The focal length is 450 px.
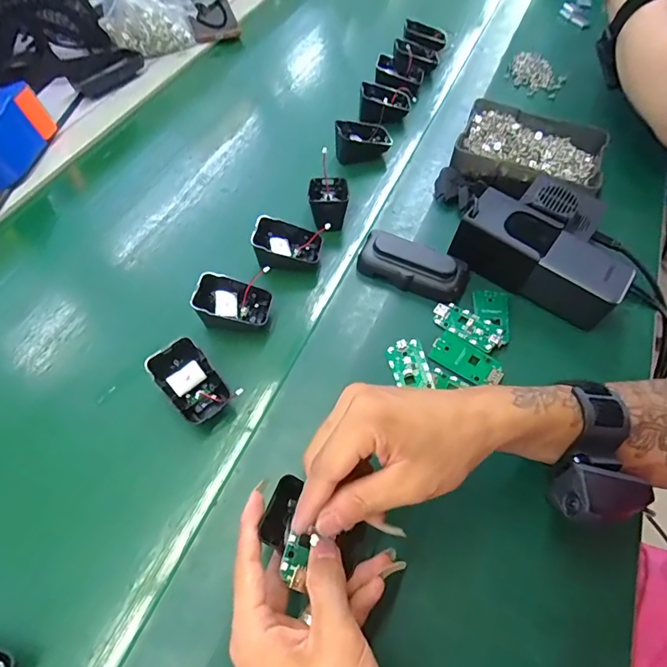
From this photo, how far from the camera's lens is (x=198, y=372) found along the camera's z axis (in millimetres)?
383

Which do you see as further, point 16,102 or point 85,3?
point 85,3

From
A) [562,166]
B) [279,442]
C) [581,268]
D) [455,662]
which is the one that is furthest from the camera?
[562,166]

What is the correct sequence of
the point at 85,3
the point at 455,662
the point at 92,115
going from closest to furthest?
1. the point at 455,662
2. the point at 92,115
3. the point at 85,3

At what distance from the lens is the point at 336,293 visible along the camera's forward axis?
44.0cm

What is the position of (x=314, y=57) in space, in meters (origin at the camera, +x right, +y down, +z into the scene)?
(-0.030, -0.440, 0.712)

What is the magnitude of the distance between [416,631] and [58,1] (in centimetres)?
96.4

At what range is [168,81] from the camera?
2.283 ft

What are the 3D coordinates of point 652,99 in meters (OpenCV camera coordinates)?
(0.364, -0.267, 0.510)

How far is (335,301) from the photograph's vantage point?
0.433 meters

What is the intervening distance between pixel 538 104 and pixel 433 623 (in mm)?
678

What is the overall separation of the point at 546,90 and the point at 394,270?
0.452m

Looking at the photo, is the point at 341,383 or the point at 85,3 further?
the point at 85,3

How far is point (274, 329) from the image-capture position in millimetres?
436

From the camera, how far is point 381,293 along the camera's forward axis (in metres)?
0.445

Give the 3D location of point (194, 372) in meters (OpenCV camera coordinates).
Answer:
(-0.119, 0.033, 0.383)

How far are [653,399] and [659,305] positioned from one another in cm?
19.2

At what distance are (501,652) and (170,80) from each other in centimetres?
81.6

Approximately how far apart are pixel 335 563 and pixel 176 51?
79.6cm

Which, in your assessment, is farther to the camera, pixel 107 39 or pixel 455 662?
pixel 107 39

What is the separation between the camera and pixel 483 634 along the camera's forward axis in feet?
0.967

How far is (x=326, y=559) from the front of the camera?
266mm

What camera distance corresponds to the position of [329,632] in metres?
0.229
